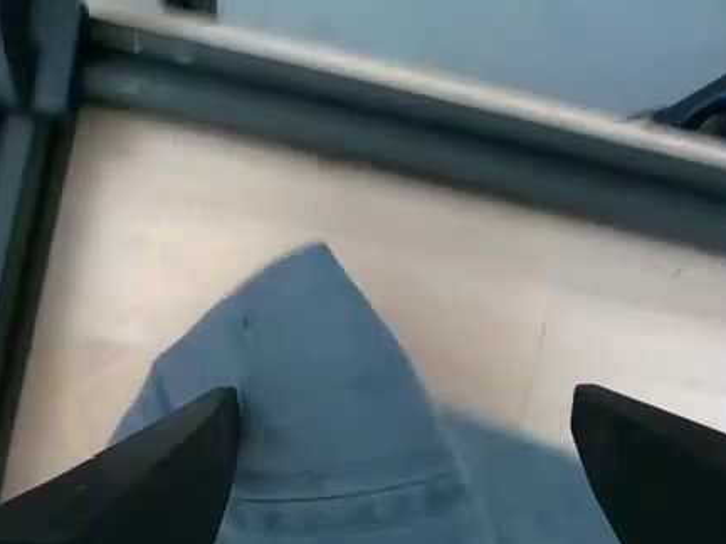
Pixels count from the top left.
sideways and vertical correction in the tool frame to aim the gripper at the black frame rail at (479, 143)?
Shift 2.2 cm to the right and 4.8 cm up.

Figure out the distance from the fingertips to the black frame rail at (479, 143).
I estimate 6.9 cm.

